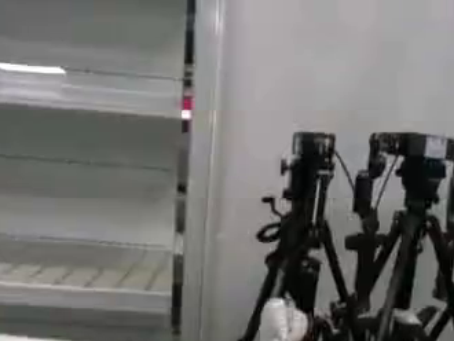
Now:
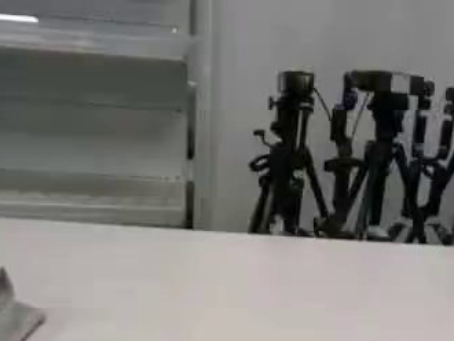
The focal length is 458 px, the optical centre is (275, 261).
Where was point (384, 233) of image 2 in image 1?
[414, 317]
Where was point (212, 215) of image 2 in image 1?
[214, 287]
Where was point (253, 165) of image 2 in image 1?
[261, 235]
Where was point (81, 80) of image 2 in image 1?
[71, 136]
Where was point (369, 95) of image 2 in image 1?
[398, 160]
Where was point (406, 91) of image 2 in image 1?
[442, 156]
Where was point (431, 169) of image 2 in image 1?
out of view
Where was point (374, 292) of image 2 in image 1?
out of view
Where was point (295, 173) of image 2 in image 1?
[310, 252]
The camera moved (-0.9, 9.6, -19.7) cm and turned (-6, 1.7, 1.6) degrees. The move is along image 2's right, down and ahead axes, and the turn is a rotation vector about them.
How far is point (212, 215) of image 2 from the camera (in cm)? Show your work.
In image 1: (214, 287)
Lens distortion: small
Corrected for the turn = (214, 287) rotated by (6, -1.7, -1.6) degrees = (200, 241)
Parallax in y = 241 − 215 = 26 px
Pixels from centre = 241 − 261 = -20 px
Depth = (focal length × move down − pixels from centre × move ahead) ÷ parallax = (458 × 9.6 − (-20) × (-19.7)) ÷ 26 = (4396.8 − 394) ÷ 26 = 4002.8 ÷ 26 = 154.0 cm
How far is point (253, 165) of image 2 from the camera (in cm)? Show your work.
In image 1: (261, 235)
Lens distortion: small
Corrected for the turn = (261, 235) rotated by (6, -1.7, -1.6) degrees = (246, 187)
Parallax in y = 187 − 165 = 22 px
Pixels from centre = 187 − 261 = -74 px
Depth = (focal length × move down − pixels from centre × move ahead) ÷ parallax = (458 × 9.6 − (-74) × (-19.7)) ÷ 22 = (4396.8 − 1457.8) ÷ 22 = 2939 ÷ 22 = 133.6 cm
